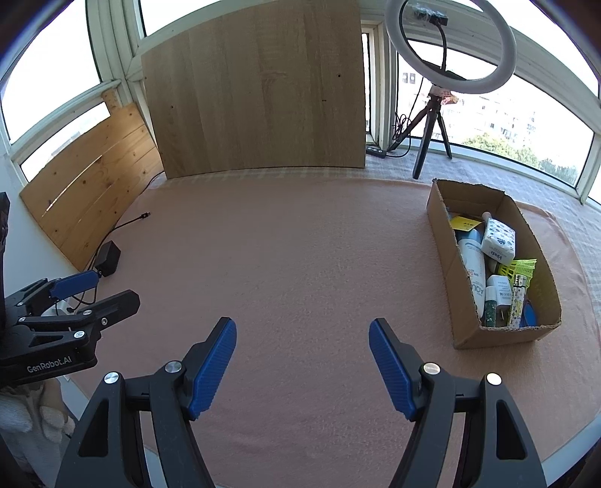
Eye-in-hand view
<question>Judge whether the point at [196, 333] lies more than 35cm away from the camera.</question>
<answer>No.</answer>
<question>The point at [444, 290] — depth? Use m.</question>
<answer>0.267m.</answer>
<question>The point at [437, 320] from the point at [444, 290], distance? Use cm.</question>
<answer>4.7cm.</answer>
